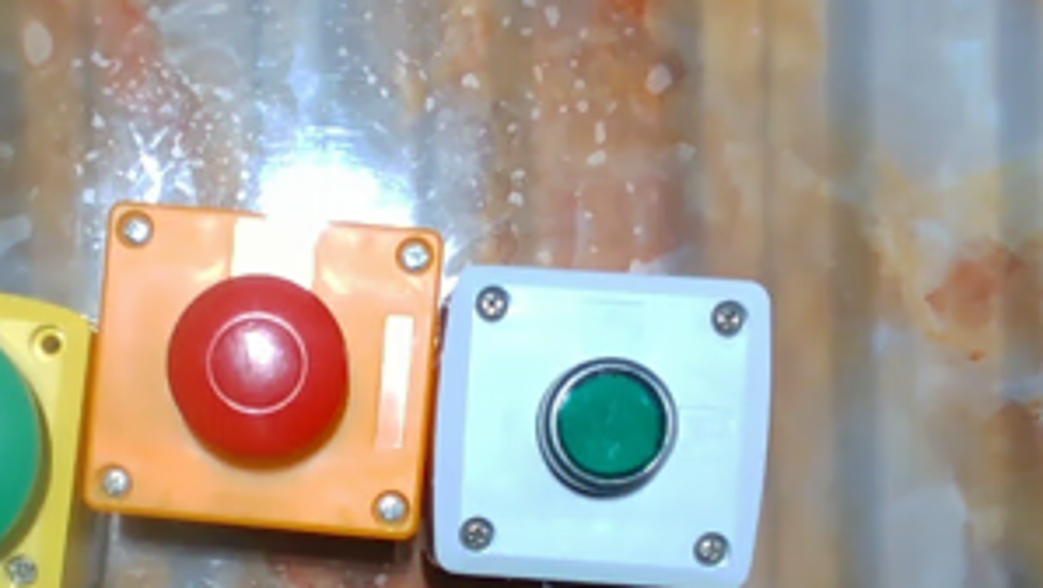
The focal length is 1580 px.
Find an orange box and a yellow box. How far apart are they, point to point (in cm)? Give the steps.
Orange box: pixel (330, 484), depth ~ 36.2 cm
Yellow box: pixel (36, 572), depth ~ 36.3 cm
Gap across the image ~ 7.0 cm
Depth gap = 36.3 - 36.2 = 0.1 cm
Straight-line distance = sqrt(gap across the image**2 + depth gap**2) = sqrt(7.0**2 + 0.1**2) = 7.0 cm
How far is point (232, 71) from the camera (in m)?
0.426
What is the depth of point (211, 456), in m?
0.362
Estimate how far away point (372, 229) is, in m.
0.365
